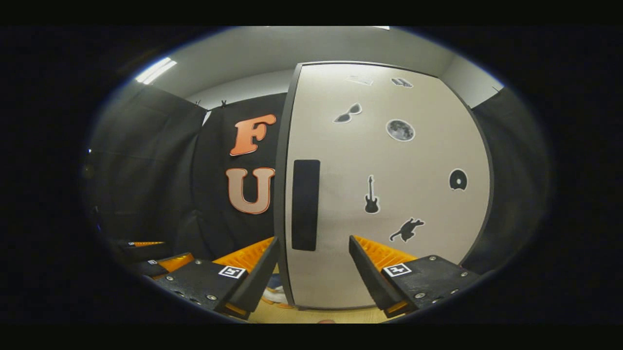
[INFO] the spot at column 229, row 179 depth value: 0.585 meters
[INFO] farther from camera (the spot at column 354, row 253 vs the spot at column 236, row 163): the spot at column 236, row 163
[INFO] d(the spot at column 229, row 179, the spot at column 368, row 256): 0.630 meters
[INFO] the spot at column 368, row 256 observed depth: 0.094 meters
